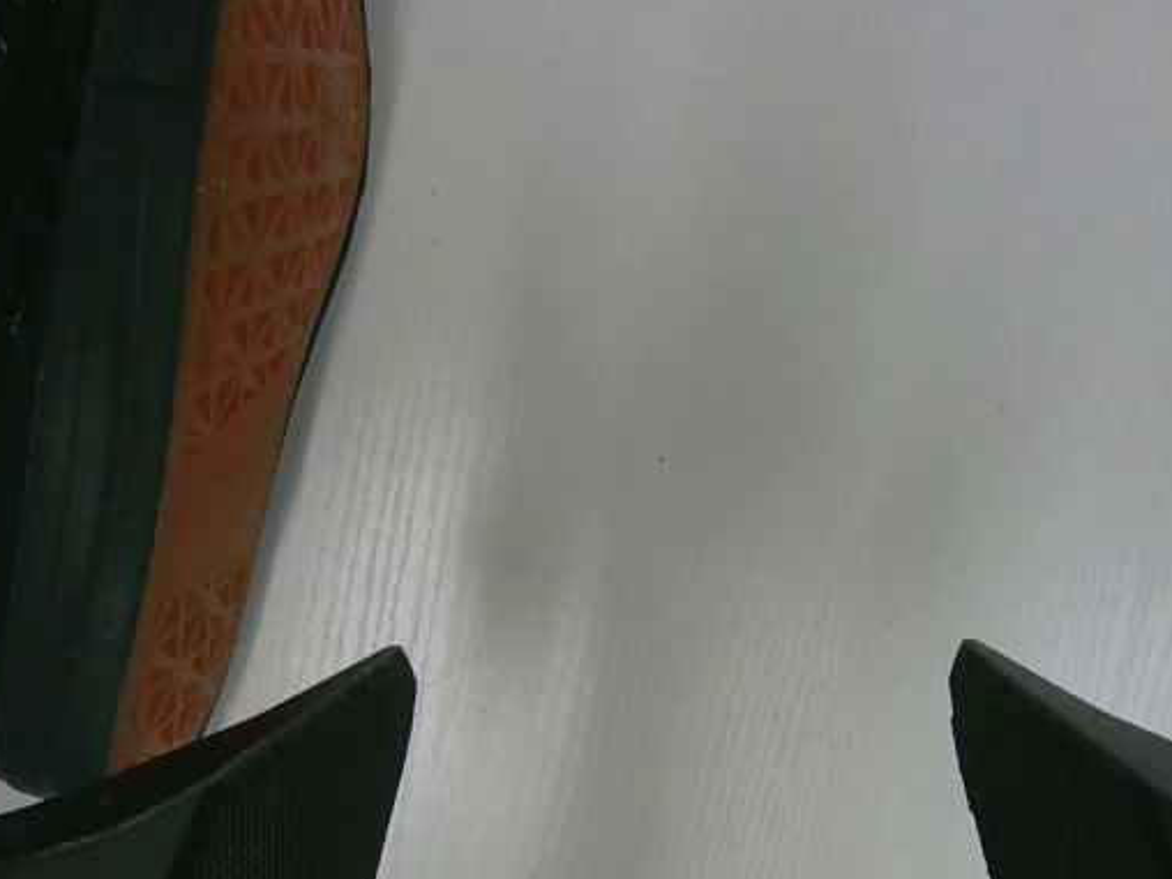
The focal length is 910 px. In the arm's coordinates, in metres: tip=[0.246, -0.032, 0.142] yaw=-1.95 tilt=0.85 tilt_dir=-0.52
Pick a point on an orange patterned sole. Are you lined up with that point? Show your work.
Orange patterned sole: pixel (289, 86)
Where the gripper would land, going straight down: (614, 592)
Offset right in the picture ≈ -0.075 m
Offset up in the picture ≈ 0.121 m
Picture right, in the arm's axes = (cos(yaw), sin(yaw)) = (cos(-1.95), sin(-1.95)) = (-0.370, -0.929)
Picture up, in the arm's axes = (-sin(yaw), cos(yaw)) = (0.929, -0.370)
Move = offset right × picture right + offset up × picture up = -0.075 × (-0.370, -0.929) + 0.121 × (0.929, -0.370) = (0.140, 0.025) m
Target = tip + move = (0.246, -0.032) + (0.140, 0.025) = (0.386, -0.007) m
Distance to move = √(0.140² + 0.025²) = 0.142 m
Lined up (within 0.02 m)? 0.142 ≥ 0.02, so no
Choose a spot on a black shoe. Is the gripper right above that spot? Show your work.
Black shoe: pixel (151, 155)
Where the gripper would land, going straight down: (614, 592)
Offset right in the picture ≈ -0.095 m
Offset up in the picture ≈ 0.095 m
Picture right, in the arm's axes = (cos(yaw), sin(yaw)) = (cos(-1.95), sin(-1.95)) = (-0.370, -0.929)
Picture up, in the arm's axes = (-sin(yaw), cos(yaw)) = (0.929, -0.370)
Move = offset right × picture right + offset up × picture up = -0.095 × (-0.370, -0.929) + 0.095 × (0.929, -0.370) = (0.123, 0.053) m
Target = tip + move = (0.246, -0.032) + (0.123, 0.053) = (0.369, 0.021) m
Distance to move = √(0.123² + 0.053²) = 0.134 m
Lined up (within 0.02 m)? 0.134 ≥ 0.02, so no
